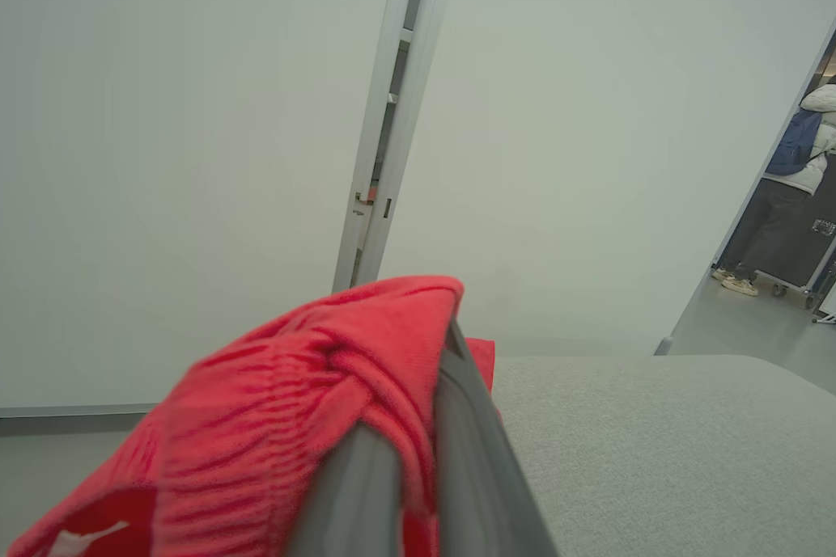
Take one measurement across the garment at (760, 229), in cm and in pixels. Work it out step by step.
Physical size ≈ 73.7 cm
Endpoints: (734, 276), (786, 185)
Size in pixels = sqrt((786 - 734)^2 + (276 - 185)^2) = 105 px
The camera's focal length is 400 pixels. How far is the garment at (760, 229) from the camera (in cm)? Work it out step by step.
Distance from the camera = focal length * physical size / size in pixels = 400 * 73.7 / 105 = 280.8 cm
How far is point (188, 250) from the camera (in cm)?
61.0
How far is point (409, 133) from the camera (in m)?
0.657
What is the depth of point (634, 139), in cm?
81.6
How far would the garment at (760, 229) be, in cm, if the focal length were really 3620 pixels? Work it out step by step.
Distance from the camera = focal length * physical size / size in pixels = 3620 * 73.7 / 105 = 2540.9 cm
